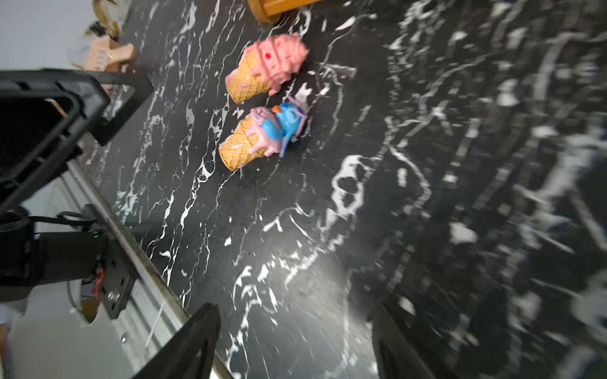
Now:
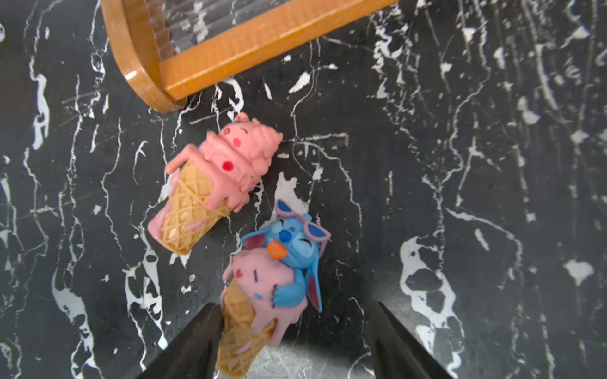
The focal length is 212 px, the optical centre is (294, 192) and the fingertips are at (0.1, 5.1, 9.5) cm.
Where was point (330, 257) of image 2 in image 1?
[304, 145]
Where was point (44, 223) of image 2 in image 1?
[195, 73]
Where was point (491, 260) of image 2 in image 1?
[399, 193]
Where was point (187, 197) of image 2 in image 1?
[244, 66]
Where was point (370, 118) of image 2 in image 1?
[376, 62]
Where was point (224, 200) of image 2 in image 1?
[259, 75]
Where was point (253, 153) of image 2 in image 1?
[284, 54]
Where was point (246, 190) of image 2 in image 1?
[273, 77]
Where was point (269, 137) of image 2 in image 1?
[297, 48]
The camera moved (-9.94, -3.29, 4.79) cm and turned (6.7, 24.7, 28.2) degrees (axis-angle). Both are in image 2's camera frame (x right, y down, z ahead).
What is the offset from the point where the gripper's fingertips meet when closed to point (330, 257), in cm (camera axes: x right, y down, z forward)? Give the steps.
Same point in image 1: (304, 145)
Lens distortion: small
With the camera's turn undone = (304, 145) rotated by (-6.7, -24.7, -28.2) degrees = (193, 191)
Shift in x = 193 - 330 = -137 px
Pixels from centre = 193 - 294 = -101 px
Depth = (focal length * move right - pixels from centre * move ahead) / shift = (212 * (-9.94) - (-101) * 4.79) / (-137) = (-2107.28 - (-483.79)) / (-137) = -1623.49 / (-137) = 11.9 cm
Right of the camera ~ 2.0 cm
Down from the camera ~ 3.4 cm
From the fingertips = (right, down, depth) - fingertips = (2.0, 3.4, 11.9) - (0.1, 5.1, 9.5) = (1.9, -1.7, 2.4) cm
If I closed now, would that point be between the fingertips? no
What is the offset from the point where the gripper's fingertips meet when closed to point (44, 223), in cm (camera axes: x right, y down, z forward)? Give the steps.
Same point in image 1: (195, 73)
Lens distortion: small, but non-square pixels can throw off triangulation
Estimated depth ~ 14.5 cm
Right of the camera = (x - centre x) * depth / focal length = (44 - 294) * 14.5 / 212 = -17.1 cm
Down from the camera = (y - centre y) * depth / focal length = (223 - 192) * 14.5 / 212 = 2.1 cm
From the fingertips = (right, down, depth) - fingertips = (-17.1, 2.1, 14.5) - (0.1, 5.1, 9.5) = (-17.2, -3.0, 5.0) cm
If I closed now, would that point be between the fingertips? no
